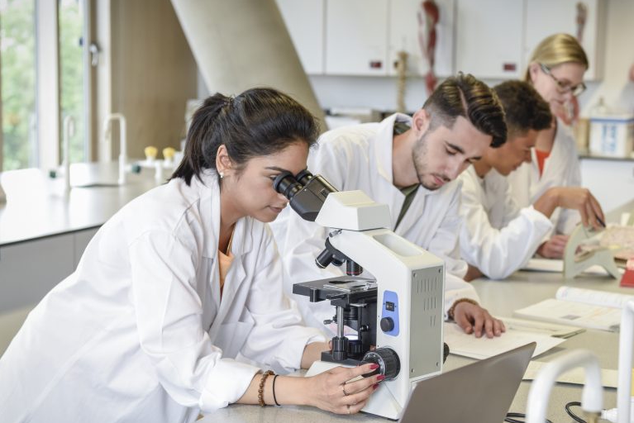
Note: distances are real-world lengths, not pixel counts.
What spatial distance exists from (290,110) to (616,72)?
5794 mm

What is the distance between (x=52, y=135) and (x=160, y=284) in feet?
17.4

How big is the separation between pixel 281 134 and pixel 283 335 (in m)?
0.45

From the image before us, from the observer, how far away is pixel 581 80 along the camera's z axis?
4.16 metres

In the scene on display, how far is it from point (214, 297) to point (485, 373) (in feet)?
2.68

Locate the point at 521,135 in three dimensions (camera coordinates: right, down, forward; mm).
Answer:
(711, -262, 3240)

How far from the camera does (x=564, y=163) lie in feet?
13.3

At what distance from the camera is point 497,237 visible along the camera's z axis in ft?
10.2

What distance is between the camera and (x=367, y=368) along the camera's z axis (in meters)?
1.63

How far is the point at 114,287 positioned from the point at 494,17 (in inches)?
221

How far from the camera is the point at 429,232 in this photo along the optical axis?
112 inches

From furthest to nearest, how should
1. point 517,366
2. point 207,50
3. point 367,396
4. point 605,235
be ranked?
point 207,50 > point 605,235 > point 367,396 > point 517,366

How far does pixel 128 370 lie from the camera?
190cm

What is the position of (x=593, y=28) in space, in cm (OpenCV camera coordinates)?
(200, -133, 677)

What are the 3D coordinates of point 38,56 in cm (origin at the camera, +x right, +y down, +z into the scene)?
(-194, -108, 667)

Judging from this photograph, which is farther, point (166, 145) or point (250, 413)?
point (166, 145)

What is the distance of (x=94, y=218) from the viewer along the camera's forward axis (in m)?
3.96

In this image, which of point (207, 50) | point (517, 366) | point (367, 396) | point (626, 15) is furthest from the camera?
point (626, 15)

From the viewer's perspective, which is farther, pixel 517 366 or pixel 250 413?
pixel 250 413

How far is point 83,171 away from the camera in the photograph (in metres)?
5.55

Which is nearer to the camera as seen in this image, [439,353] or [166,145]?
[439,353]

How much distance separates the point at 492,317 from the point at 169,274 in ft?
3.02

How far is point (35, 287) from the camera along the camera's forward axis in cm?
367
